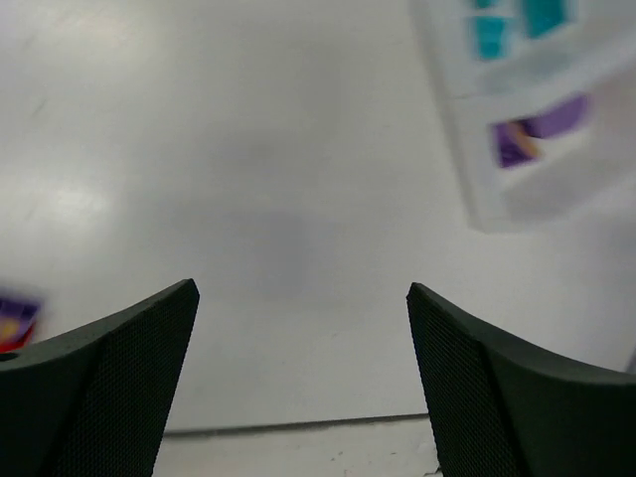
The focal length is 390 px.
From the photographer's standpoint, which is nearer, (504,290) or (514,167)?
(514,167)

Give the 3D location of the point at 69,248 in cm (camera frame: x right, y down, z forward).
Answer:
(-18.0, 0.6, 28.1)

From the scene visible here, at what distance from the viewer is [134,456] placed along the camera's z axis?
10.1 centimetres

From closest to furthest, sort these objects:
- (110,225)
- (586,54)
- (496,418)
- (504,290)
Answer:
(496,418) → (110,225) → (586,54) → (504,290)

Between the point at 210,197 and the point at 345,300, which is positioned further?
the point at 345,300

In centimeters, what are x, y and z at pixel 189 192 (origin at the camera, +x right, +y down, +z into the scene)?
(-9.6, -3.7, 29.2)

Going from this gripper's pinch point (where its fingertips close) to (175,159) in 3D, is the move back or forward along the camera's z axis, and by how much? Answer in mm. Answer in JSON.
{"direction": "forward", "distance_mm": 131}

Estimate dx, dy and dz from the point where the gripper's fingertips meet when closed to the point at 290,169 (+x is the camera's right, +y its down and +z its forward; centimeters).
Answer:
(-1.5, -7.4, 16.0)

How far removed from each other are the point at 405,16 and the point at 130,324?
11.62 inches

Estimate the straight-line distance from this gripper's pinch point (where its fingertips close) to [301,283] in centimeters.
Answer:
20.4

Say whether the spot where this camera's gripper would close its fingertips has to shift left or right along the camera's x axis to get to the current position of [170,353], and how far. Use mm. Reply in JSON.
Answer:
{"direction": "left", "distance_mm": 41}

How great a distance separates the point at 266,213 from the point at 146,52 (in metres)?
0.14

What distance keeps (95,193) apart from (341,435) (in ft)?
1.16

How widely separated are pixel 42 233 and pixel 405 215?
0.29 m

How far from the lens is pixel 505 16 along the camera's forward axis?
311mm

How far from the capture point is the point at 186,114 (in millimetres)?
271

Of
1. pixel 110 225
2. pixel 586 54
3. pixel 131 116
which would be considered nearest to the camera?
pixel 131 116

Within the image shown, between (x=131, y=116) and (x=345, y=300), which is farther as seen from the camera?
(x=345, y=300)

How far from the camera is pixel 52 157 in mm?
256

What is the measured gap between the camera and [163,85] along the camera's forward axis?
0.855 feet

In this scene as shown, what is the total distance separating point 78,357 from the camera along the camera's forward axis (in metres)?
0.08

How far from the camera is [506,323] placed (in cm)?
45.9

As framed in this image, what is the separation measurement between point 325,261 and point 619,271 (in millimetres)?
403

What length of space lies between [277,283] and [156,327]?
232 millimetres

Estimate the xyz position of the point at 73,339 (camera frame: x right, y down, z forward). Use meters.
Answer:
(-0.055, 0.022, 0.088)

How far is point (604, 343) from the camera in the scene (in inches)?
21.22

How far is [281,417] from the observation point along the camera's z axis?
1.335ft
